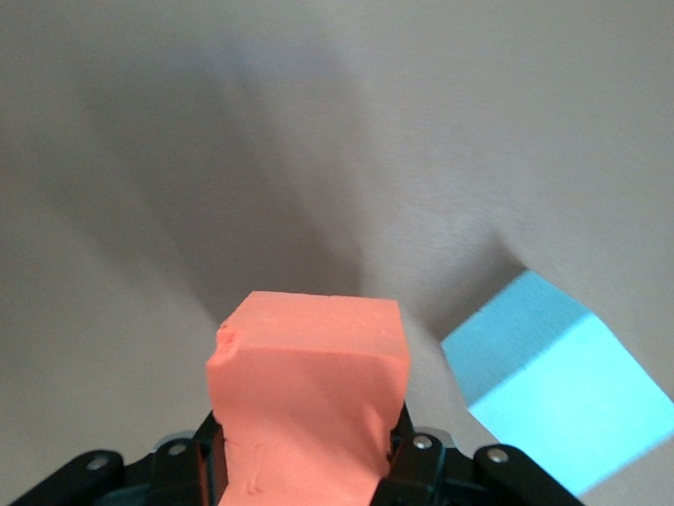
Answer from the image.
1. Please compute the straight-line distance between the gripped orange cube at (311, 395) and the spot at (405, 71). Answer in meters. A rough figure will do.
About 0.14 meters.
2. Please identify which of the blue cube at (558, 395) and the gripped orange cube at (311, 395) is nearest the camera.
The gripped orange cube.
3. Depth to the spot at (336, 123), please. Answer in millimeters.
About 189 millimeters.
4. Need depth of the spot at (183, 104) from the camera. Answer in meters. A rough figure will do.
About 0.19 meters.
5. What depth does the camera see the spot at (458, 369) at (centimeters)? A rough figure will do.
About 18 centimeters.
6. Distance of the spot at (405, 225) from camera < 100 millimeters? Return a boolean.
False
